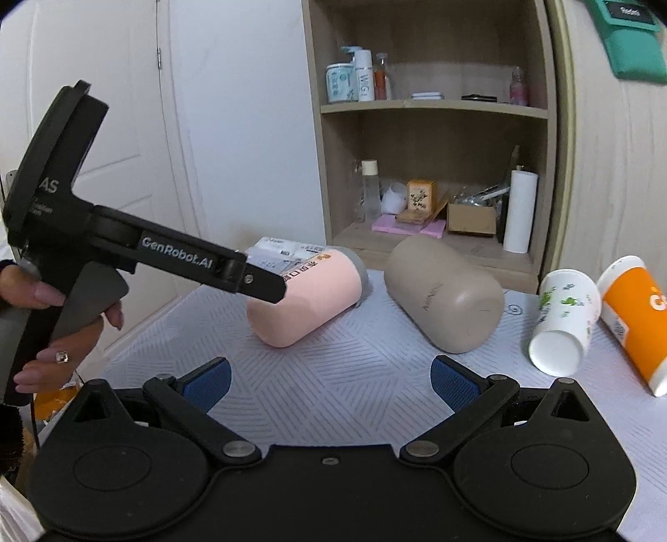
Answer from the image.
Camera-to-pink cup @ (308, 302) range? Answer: 10.5 inches
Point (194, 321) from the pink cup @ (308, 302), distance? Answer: 5.8 inches
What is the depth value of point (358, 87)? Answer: 21.9 inches
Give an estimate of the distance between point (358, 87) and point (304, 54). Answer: 18.6 inches
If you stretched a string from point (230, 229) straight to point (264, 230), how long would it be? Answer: 7.8 inches
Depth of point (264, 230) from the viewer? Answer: 50.4 inches
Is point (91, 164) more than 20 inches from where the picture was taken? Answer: Yep
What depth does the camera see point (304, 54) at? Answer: 32.4 inches
